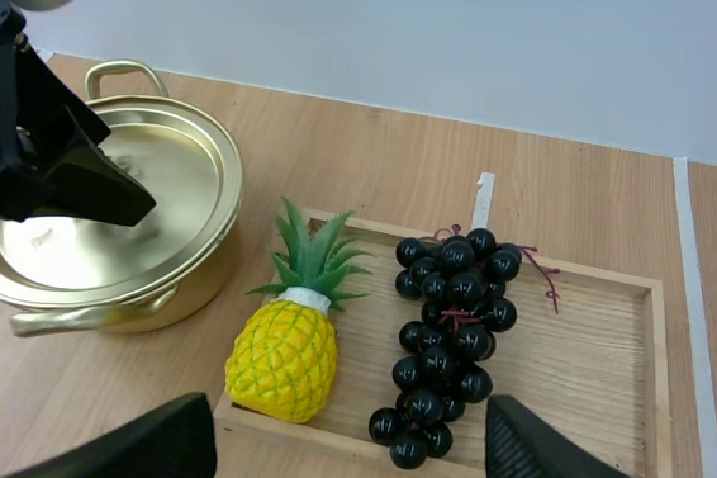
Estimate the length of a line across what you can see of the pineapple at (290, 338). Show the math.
True size ≈ 12.1 cm
Edge pixels: (266, 412), (329, 222)
Size in the image = √((329 − 266)² + (412 − 222)²) = 200 px
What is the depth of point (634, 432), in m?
0.300
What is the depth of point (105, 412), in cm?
30.7
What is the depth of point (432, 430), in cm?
27.5
